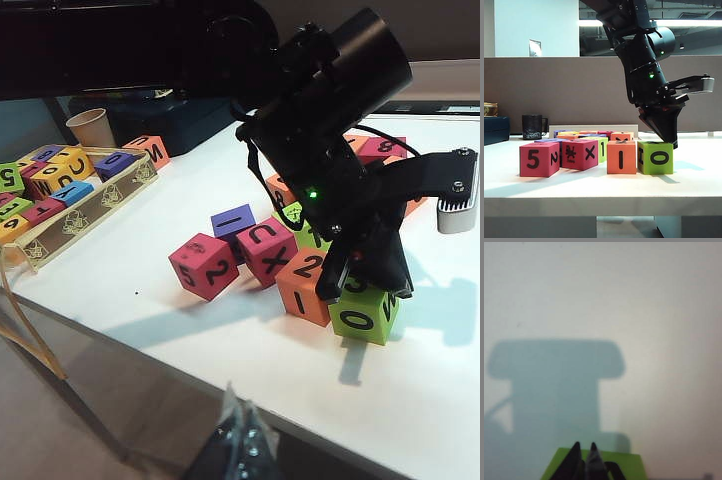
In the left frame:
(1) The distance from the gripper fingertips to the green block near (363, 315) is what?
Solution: roughly 12.2 inches
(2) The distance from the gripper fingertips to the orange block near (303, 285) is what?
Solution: roughly 13.0 inches
